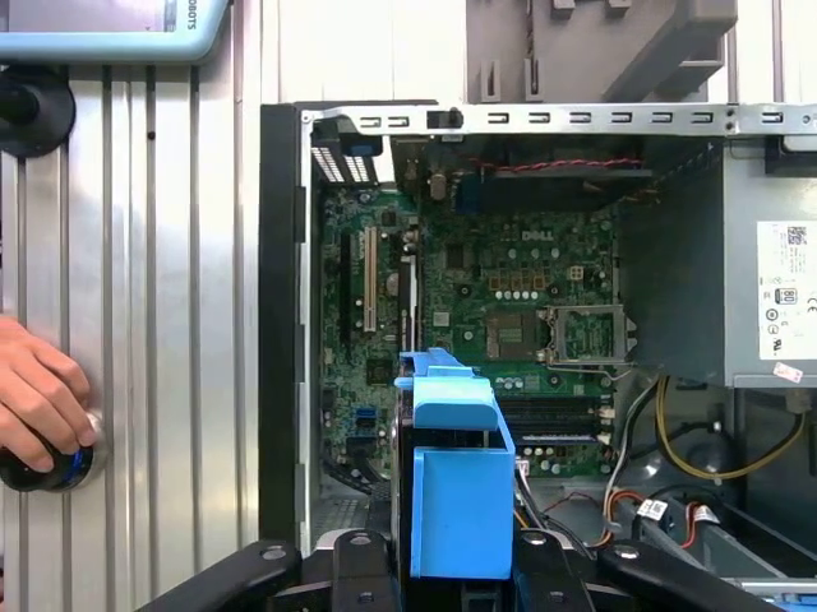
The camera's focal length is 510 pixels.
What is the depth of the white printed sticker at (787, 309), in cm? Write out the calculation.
Actual size ~ 7.7 cm
Opposite edges: (787, 222), (787, 358)
Apparent size = 358 - 222 = 136 px
Depth = focal length * actual size / apparent size = 510 * 7.7 / 136 = 28.9 cm
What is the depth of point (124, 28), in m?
0.43
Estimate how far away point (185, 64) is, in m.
0.44
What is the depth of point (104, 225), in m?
0.46
